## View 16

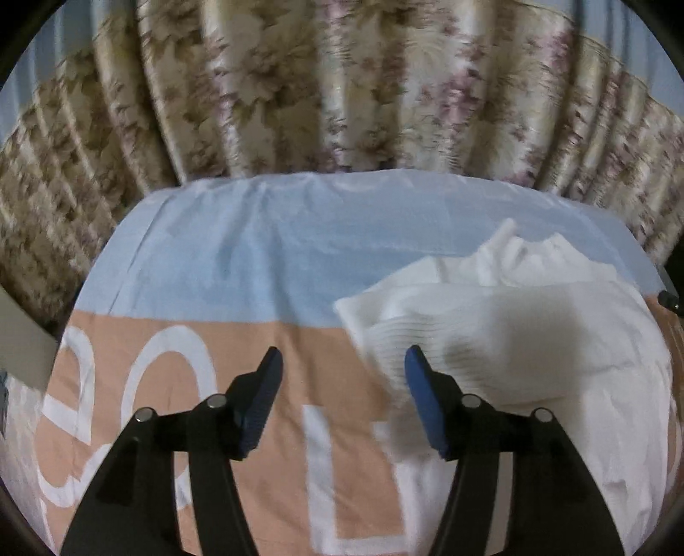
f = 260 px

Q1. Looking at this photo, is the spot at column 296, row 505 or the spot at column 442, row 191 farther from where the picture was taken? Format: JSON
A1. {"value": "spot at column 442, row 191"}

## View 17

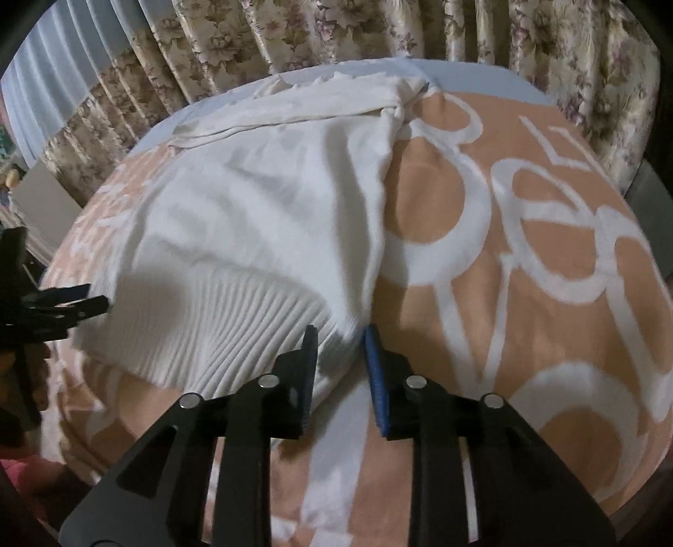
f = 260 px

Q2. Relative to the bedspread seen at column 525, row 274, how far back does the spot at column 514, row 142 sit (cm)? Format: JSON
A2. {"value_cm": 7.6}

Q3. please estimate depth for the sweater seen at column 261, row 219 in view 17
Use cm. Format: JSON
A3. {"value_cm": 20.7}

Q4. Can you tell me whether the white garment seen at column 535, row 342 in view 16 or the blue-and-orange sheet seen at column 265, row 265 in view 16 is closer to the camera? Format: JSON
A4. {"value": "white garment"}

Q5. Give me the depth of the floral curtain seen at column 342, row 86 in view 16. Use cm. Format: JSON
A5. {"value_cm": 39.5}

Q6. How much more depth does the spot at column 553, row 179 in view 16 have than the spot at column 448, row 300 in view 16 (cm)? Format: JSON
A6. {"value_cm": 28.2}

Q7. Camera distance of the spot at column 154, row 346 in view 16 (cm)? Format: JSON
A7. {"value_cm": 18.6}

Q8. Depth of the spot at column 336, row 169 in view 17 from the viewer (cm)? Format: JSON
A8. {"value_cm": 22.0}

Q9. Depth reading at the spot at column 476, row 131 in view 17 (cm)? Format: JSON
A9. {"value_cm": 23.1}

